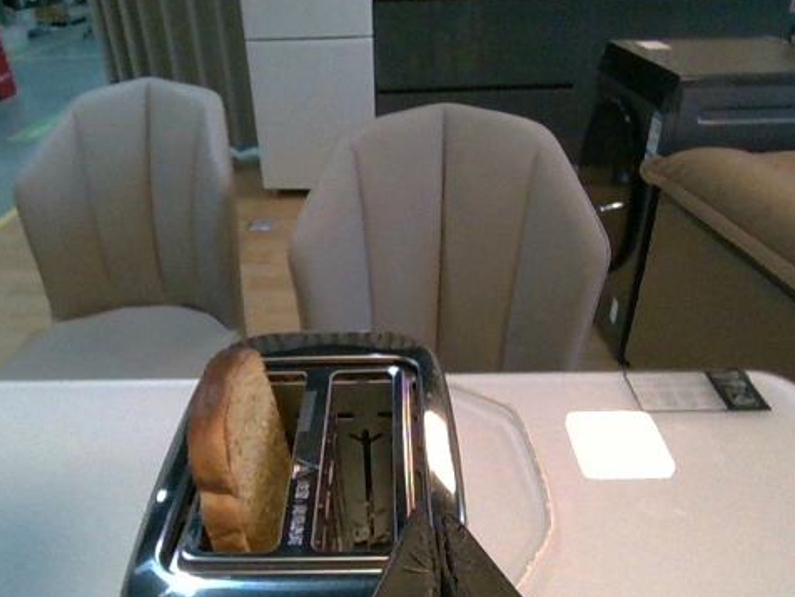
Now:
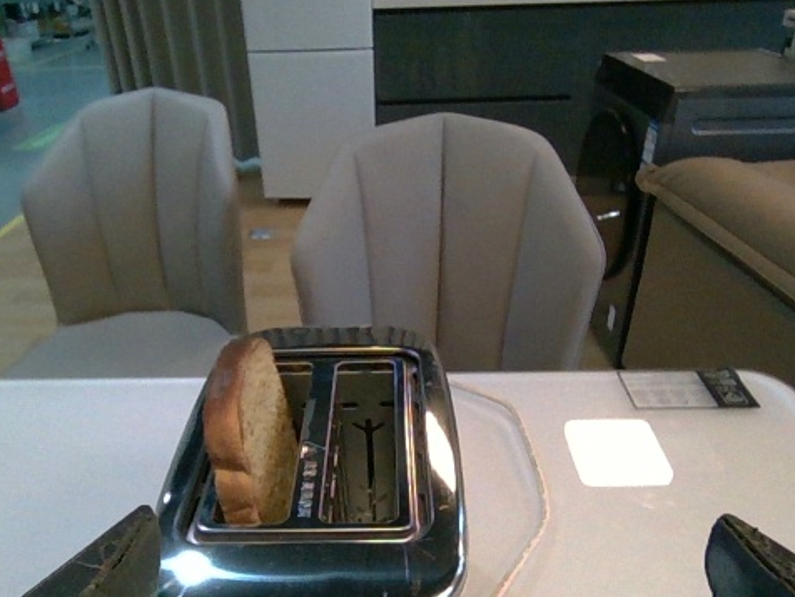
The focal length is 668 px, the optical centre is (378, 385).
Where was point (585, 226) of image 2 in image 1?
[589, 219]
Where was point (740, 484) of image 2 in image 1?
[751, 490]
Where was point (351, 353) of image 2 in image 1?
[347, 362]
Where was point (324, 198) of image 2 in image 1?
[322, 191]
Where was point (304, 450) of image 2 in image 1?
[296, 469]
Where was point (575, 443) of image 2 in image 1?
[580, 447]
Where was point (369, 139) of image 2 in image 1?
[369, 130]
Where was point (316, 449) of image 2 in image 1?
[309, 467]
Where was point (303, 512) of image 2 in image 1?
[294, 539]
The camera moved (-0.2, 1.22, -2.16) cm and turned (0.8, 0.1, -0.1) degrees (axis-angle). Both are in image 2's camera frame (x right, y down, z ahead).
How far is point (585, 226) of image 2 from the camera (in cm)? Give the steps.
Match in image 1: (589, 219)
Lens distortion: small
With the camera's turn undone = (589, 219) rotated by (-0.8, -0.1, 0.1) degrees = (587, 229)
Shift in y = 229 − 226 = 3 px, too small to triangulate
Depth by eye ≈ 103.6 cm
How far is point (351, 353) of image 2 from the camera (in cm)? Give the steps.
Match in image 1: (347, 362)
Lens distortion: small
With the camera's turn undone = (347, 362) rotated by (-0.8, -0.1, 0.1) degrees = (346, 371)
Shift in y = 371 − 353 = 18 px
Pixels from centre = 371 − 385 = -14 px
Depth = (focal length × move down − pixels from centre × move ahead) / shift = (668 × 1.22 − (-14) × (-2.16)) / 18 = (814.96 − 30.24) / 18 = 784.72 / 18 = 43.6 cm
